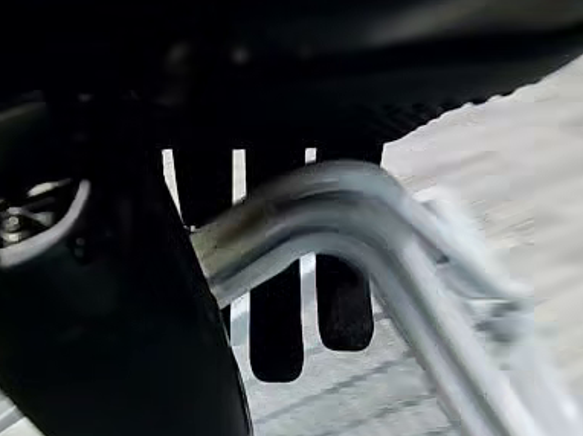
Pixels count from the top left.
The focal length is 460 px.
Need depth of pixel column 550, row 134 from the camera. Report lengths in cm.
~113.9 centimeters
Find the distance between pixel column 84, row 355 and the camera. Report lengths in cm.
~5.7 centimeters
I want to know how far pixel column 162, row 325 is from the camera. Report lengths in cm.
~6.2 centimeters
